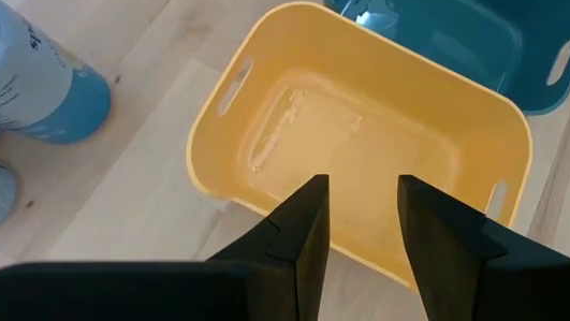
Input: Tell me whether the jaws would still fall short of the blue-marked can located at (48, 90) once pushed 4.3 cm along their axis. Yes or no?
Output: yes
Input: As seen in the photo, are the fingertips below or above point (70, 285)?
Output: In the photo, the fingertips are above point (70, 285).
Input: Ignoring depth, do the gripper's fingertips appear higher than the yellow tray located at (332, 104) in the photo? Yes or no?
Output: No.
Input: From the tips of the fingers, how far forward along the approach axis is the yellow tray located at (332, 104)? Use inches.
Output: The yellow tray located at (332, 104): 7.8 in.
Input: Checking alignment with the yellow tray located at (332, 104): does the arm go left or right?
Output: Hmm, left.
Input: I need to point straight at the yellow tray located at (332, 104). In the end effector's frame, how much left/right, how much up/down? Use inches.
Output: It's 0.6 in to the left and 1.1 in down in the gripper's frame.
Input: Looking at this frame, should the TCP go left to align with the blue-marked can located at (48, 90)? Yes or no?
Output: yes
